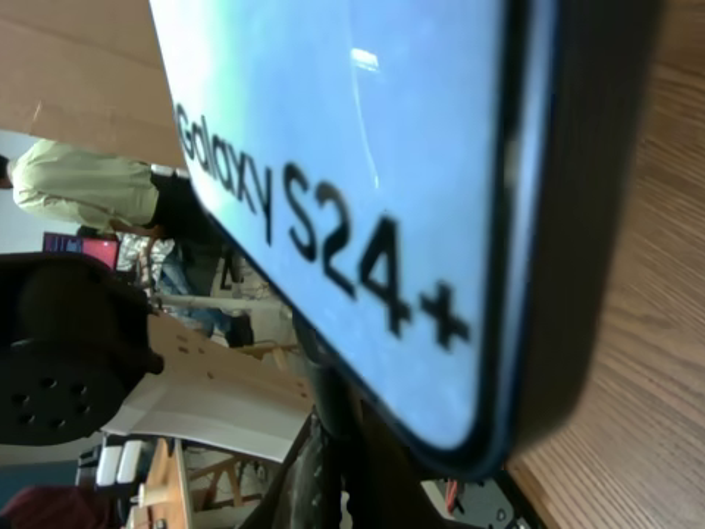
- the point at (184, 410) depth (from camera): 288 millimetres
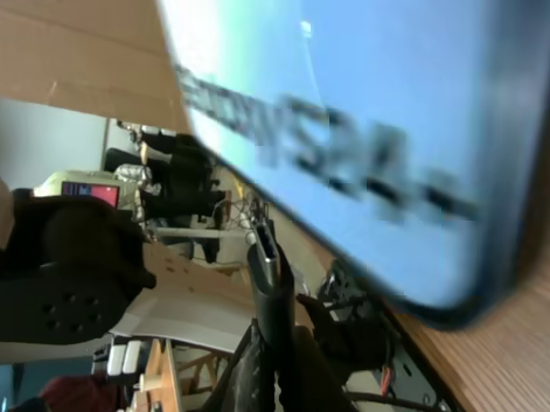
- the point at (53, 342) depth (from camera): 250 millimetres
